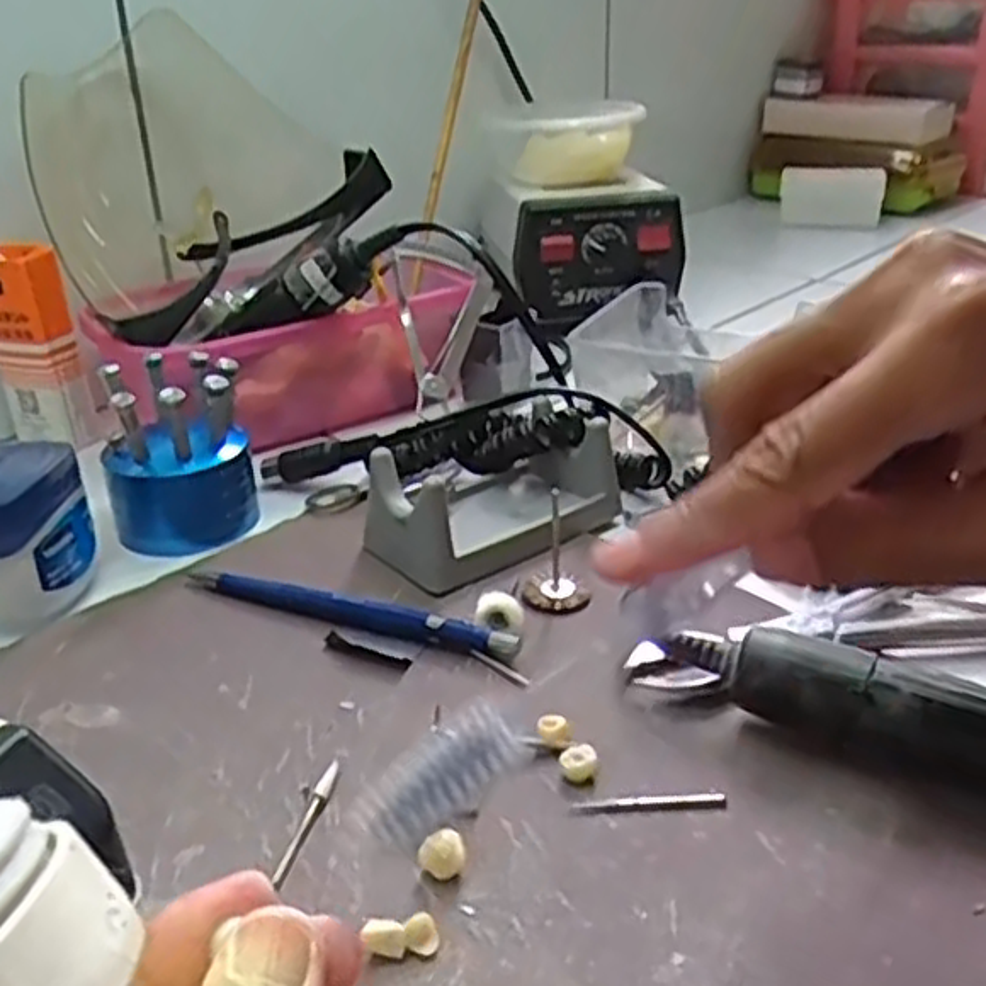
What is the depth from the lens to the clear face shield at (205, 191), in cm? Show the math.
Edge pixels: (26, 73), (241, 311)
True size across the view ≈ 16.2 cm
Size in pixels = √((241 − 26)² + (311 − 73)²) = 321 px
Focal length ≈ 1040 px
Depth = focal length × true size / size in pixels = 1040 × 16.2 / 321 = 52.5 cm
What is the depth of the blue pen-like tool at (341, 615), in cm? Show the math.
Edge pixels: (194, 574), (519, 651)
True size across the view ≈ 11.9 cm
Size in pixels = √((519 − 194)² + (651 − 574)²) = 334 px
Depth = focal length × true size / size in pixels = 1040 × 11.9 / 334 = 37.1 cm
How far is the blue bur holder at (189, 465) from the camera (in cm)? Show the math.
Edge pixels: (156, 351), (156, 556)
True size across the view ≈ 8.5 cm
Size in pixels = 556 − 351 = 205 px
Depth = focal length × true size / size in pixels = 1040 × 8.5 / 205 = 43.1 cm
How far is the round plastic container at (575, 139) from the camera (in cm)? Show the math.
Edge pixels: (485, 124), (646, 116)
True size across the view ≈ 10.6 cm
Size in pixels = √((646 − 485)² + (124 − 116)²) = 161 px
Depth = focal length × true size / size in pixels = 1040 × 10.6 / 161 = 68.5 cm
